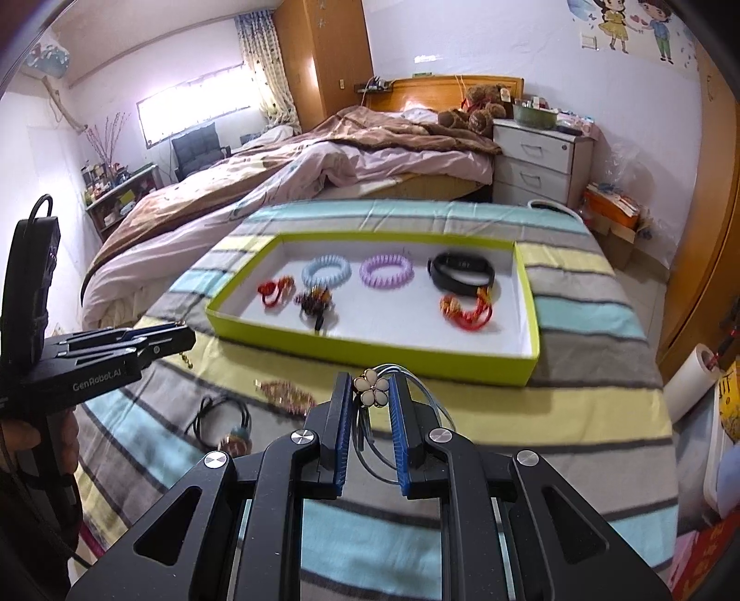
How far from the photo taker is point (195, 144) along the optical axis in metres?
1.93

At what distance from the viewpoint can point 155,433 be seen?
0.17 meters

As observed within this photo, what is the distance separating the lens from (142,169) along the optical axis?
1734 millimetres

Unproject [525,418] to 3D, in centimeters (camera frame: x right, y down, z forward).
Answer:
(10.5, 7.2, 15.8)

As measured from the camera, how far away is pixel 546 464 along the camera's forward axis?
0.06m

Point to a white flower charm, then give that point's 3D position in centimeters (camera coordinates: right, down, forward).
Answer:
(371, 392), at (0.1, 3.4, 11.4)

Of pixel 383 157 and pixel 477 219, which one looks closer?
pixel 477 219

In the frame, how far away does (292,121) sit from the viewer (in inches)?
91.17

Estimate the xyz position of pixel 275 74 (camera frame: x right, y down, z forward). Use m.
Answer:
(-0.906, -2.323, 1.974)

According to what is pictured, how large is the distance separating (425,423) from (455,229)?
1.015ft

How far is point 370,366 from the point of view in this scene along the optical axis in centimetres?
20.6

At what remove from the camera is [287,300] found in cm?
27.9

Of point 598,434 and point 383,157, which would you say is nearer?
point 598,434

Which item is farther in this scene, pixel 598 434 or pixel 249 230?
pixel 249 230

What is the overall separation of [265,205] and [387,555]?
773 mm

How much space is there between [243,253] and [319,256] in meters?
0.13

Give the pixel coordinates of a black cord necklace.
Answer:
[222, 423]

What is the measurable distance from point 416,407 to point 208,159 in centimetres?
278.8

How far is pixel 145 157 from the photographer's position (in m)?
1.76
